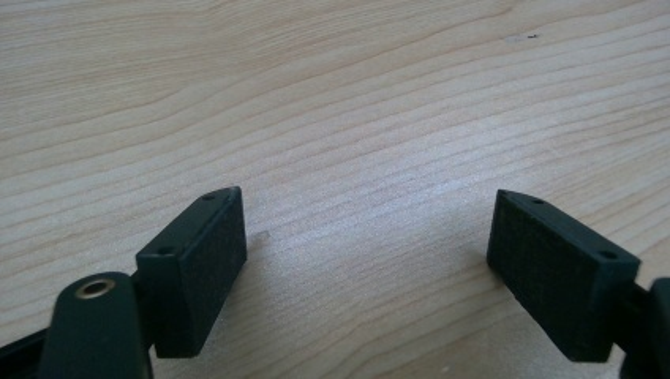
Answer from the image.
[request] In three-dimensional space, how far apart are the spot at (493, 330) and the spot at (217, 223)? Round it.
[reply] 8 centimetres
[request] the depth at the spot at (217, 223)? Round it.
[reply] 8 centimetres
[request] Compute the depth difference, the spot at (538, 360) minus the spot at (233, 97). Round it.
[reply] -4 centimetres
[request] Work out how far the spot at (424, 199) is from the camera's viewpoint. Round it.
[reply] 12 centimetres
